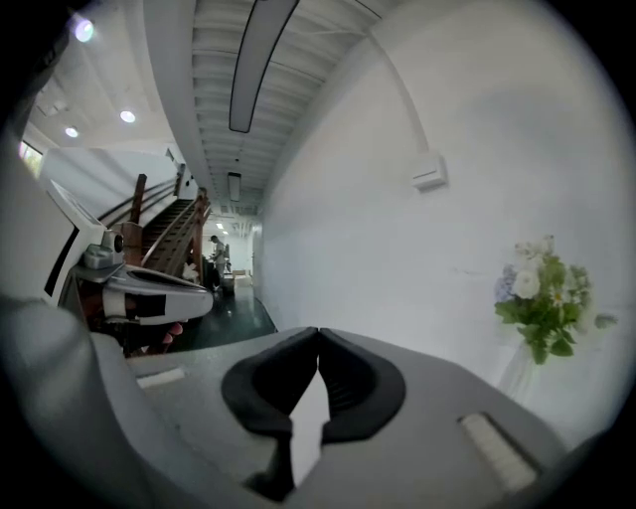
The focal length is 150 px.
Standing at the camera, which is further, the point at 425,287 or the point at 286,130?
the point at 286,130

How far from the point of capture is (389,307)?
0.460 metres

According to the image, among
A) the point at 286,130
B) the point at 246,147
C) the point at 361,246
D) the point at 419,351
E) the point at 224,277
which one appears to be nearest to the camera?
the point at 419,351

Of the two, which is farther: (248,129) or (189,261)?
(189,261)

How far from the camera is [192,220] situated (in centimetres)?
213.5

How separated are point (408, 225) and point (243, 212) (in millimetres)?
4567

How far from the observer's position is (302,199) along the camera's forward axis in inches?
43.88

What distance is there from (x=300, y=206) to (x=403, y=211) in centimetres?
87.3

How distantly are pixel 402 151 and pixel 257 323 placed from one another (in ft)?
8.339

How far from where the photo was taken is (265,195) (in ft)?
8.976

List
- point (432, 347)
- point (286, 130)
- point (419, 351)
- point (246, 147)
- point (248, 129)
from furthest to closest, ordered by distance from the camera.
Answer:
point (246, 147) → point (286, 130) → point (248, 129) → point (419, 351) → point (432, 347)

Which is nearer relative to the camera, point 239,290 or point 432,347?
point 432,347

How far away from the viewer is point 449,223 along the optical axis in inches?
11.93

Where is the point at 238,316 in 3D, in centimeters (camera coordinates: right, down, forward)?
(-143.7, 109.1, 231.8)

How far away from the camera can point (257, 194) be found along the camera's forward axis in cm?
332.1

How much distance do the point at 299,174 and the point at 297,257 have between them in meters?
0.715

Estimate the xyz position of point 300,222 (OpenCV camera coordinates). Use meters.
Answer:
(-0.152, -0.250, 1.143)

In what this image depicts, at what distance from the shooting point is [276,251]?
1776mm

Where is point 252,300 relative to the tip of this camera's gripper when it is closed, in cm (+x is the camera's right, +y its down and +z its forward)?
(-152.4, 100.4, 305.2)

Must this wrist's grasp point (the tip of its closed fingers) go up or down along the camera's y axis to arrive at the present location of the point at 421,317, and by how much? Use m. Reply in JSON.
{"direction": "down", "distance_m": 0.127}

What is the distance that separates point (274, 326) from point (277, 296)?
22.38 inches

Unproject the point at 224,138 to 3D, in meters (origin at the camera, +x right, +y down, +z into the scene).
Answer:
(-1.250, -1.506, 1.459)

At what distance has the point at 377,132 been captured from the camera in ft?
1.573

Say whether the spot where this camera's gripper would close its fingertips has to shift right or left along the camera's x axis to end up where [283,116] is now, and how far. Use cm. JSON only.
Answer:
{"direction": "left", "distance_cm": 39.2}

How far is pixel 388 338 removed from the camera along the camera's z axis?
449mm

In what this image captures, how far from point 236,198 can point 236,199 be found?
0.060 m

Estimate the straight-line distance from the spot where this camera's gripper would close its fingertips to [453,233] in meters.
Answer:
0.399
